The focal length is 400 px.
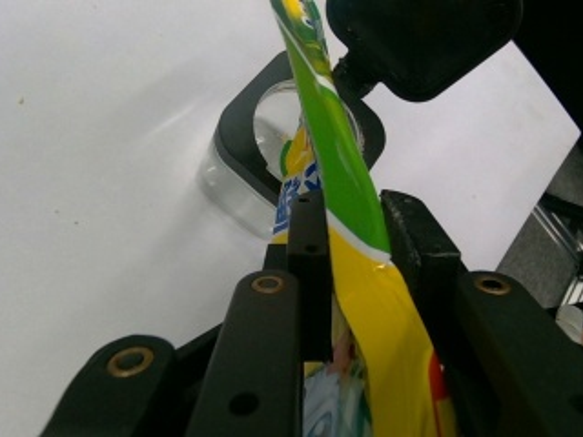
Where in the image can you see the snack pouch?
(339, 164)

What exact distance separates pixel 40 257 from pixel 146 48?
5.63 inches

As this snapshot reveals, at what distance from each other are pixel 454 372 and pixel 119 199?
21.8 centimetres

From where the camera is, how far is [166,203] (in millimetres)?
247

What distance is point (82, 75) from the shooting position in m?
0.244

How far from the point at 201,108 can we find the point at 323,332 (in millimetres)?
216

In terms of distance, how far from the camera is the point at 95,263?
22.8 centimetres

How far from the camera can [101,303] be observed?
22.6 cm

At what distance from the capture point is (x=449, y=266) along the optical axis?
78 millimetres

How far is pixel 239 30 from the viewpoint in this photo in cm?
28.5

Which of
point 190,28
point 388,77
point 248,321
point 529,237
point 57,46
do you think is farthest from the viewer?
point 529,237

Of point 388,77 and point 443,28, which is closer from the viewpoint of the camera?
point 443,28

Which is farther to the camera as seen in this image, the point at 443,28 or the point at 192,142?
the point at 192,142

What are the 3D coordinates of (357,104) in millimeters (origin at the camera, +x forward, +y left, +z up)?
(210, -36, 61)

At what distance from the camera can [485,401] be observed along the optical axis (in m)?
0.062

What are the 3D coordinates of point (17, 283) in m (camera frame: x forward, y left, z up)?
(0.214, 0.143, -0.034)

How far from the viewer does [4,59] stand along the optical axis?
23.1cm

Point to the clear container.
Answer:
(239, 182)

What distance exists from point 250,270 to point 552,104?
0.358 m
